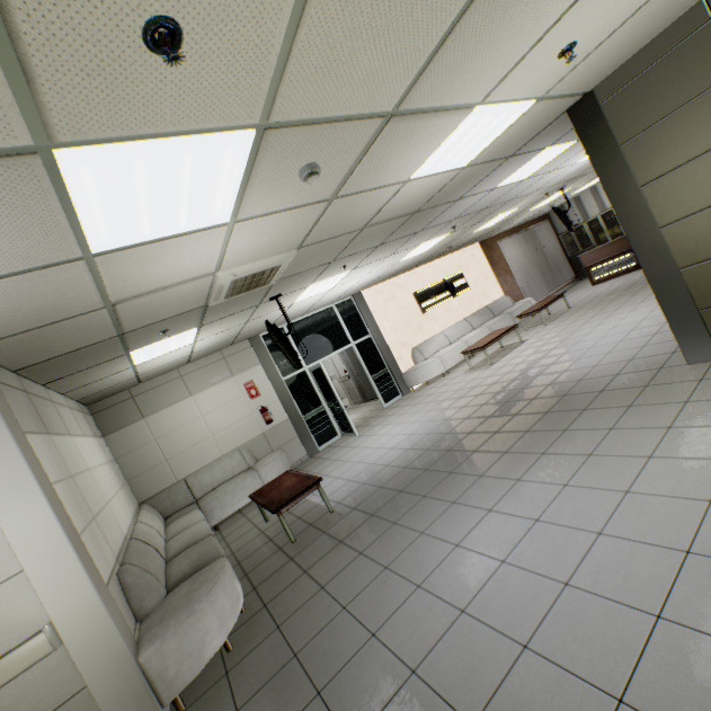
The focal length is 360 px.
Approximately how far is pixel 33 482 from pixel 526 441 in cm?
482

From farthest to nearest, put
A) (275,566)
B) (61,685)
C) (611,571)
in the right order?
(275,566)
(61,685)
(611,571)

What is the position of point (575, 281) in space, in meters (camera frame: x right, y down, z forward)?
(9.68, -3.29, 15.95)

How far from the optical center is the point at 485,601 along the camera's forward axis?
250 cm

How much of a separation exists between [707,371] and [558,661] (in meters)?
3.70

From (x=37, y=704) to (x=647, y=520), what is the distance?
444 cm

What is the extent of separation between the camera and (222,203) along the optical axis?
2518 millimetres

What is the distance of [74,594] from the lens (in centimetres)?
270

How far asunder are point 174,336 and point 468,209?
18.3 feet

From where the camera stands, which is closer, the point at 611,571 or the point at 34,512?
the point at 611,571

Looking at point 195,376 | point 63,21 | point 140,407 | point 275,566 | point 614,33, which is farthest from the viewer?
point 195,376

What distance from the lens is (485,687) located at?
1.97 m

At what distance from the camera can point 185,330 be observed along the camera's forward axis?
5.25m

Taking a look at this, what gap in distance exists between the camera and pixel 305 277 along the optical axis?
5743 mm

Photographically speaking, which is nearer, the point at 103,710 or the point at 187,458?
the point at 103,710

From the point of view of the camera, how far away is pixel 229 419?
8.23m

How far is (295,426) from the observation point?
29.1 feet

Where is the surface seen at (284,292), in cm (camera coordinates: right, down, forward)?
(-118, -105, 599)

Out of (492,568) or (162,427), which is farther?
(162,427)

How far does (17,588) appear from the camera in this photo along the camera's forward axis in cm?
258

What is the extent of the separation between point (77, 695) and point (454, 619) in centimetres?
279

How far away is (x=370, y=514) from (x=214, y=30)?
15.0 ft

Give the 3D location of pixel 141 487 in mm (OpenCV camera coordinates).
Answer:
(-4295, 2639, 7201)
